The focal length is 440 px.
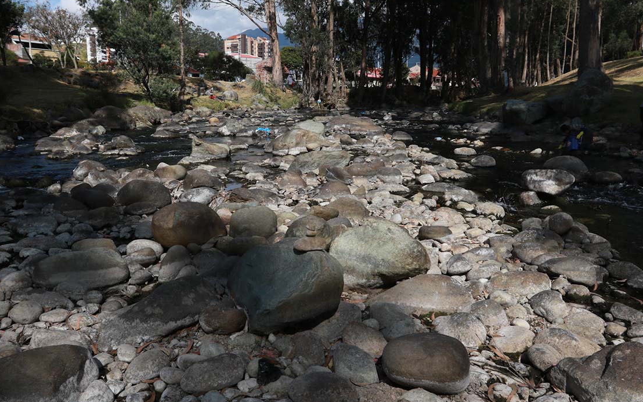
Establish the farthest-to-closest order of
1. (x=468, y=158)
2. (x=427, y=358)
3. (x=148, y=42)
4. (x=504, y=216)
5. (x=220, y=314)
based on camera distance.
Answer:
(x=148, y=42)
(x=468, y=158)
(x=504, y=216)
(x=220, y=314)
(x=427, y=358)

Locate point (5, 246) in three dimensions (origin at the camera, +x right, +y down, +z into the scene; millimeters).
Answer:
(-4255, 617, 5777)

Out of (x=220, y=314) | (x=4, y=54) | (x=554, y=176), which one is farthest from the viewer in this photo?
(x=4, y=54)

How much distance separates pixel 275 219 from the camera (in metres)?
6.36

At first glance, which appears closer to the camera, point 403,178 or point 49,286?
point 49,286

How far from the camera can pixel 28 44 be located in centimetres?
5535

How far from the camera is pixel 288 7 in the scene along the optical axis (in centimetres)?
3489

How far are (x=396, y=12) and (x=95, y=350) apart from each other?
37.8 m

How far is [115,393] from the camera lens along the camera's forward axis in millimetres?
3084

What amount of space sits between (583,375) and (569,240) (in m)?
3.61

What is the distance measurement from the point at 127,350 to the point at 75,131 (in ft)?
54.8

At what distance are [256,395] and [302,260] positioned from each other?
1.37 metres

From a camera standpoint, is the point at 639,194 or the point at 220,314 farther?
the point at 639,194

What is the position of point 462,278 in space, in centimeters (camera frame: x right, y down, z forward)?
(164, 91, 522)

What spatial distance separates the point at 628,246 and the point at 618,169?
5.67 m

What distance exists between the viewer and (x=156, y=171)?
10.2 meters

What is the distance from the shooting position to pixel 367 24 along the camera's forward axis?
121 ft

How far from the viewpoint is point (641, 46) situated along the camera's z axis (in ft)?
140

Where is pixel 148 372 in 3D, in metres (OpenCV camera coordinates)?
(-1.31, 1.30, 3.29)

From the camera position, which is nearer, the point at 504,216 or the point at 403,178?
the point at 504,216

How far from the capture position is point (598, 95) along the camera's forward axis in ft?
55.3

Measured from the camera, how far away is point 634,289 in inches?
195

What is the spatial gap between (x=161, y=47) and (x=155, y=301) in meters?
25.6
